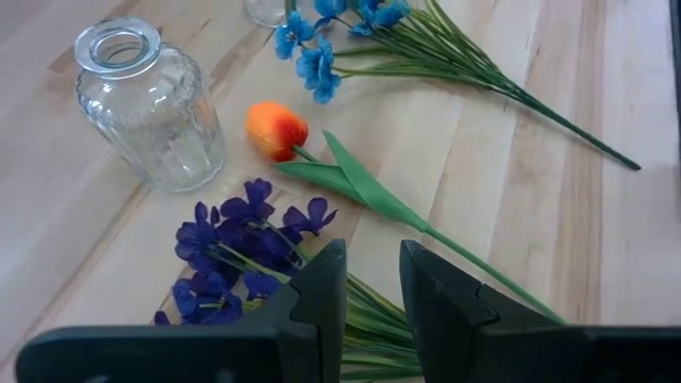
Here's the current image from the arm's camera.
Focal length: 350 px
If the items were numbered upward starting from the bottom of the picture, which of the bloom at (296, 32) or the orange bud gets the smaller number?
the orange bud
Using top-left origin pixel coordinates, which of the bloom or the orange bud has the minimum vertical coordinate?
the bloom
